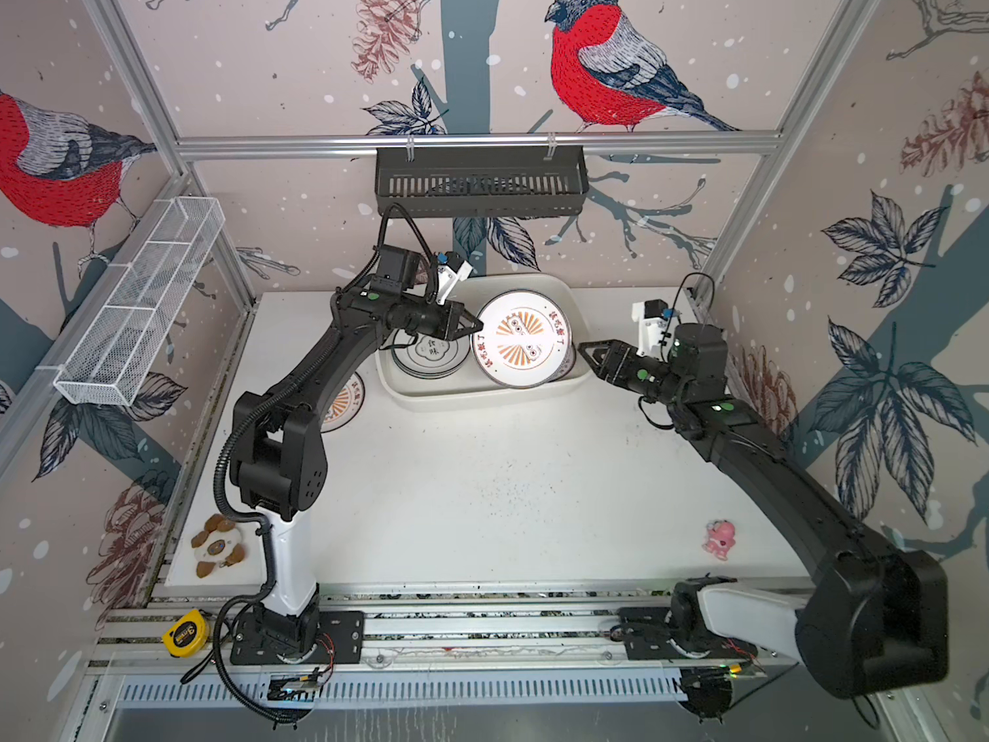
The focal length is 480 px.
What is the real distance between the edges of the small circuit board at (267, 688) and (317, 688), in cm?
7.8
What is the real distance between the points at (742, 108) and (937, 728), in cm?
102.8
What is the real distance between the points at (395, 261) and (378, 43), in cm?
42.7
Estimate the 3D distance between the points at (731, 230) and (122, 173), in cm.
125.4
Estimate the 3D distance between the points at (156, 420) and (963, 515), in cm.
126.5
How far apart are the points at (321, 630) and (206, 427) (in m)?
0.523
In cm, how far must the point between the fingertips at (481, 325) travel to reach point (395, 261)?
22.0
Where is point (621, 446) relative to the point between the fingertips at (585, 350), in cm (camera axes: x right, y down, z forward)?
11.4, 19.9, 14.5
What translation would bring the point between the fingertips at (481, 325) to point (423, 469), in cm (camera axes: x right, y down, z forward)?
-10.8, 28.1, 8.2
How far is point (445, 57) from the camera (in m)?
0.860
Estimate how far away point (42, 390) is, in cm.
62.2
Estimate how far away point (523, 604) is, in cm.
79.5
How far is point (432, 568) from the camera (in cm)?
82.1
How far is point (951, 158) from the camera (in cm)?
61.6
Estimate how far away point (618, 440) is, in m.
0.966
